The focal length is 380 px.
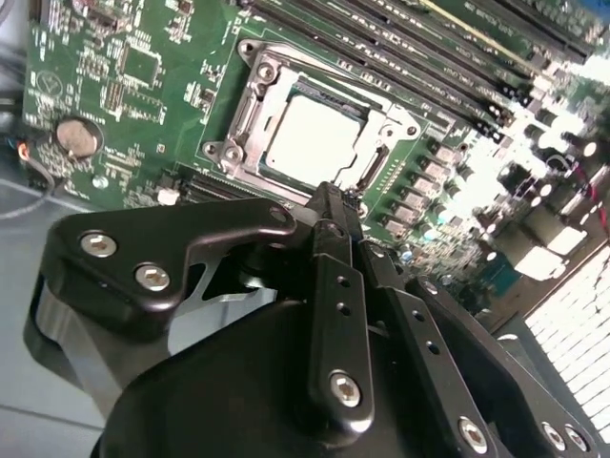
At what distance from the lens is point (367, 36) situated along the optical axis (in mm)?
175

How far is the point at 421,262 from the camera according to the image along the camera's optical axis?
0.828 ft

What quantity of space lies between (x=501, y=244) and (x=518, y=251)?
15mm

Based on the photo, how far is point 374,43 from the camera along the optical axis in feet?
0.581

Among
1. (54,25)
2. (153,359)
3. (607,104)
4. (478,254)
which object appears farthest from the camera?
(478,254)

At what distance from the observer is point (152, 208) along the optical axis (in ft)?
0.292

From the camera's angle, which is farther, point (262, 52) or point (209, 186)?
point (209, 186)

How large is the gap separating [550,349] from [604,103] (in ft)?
0.446

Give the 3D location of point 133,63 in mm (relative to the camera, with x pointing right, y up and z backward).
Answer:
(-83, 80, -183)

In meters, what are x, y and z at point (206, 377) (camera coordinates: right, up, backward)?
(-0.016, -0.025, -0.063)

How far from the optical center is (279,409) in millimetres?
63

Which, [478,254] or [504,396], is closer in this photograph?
[504,396]

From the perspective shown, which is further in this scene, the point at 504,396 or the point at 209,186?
the point at 209,186

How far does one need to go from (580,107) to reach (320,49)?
0.142m

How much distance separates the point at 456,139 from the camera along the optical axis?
8.12 inches

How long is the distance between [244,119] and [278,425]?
160mm

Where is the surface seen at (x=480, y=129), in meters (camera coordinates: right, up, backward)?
(0.092, 0.051, -0.196)

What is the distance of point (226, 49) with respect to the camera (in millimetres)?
180

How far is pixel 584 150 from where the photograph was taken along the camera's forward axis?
7.82 inches

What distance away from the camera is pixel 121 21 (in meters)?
0.166

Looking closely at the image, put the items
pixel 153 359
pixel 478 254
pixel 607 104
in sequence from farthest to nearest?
pixel 478 254 → pixel 607 104 → pixel 153 359

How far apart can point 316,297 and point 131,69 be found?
163 millimetres

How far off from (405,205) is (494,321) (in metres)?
0.101
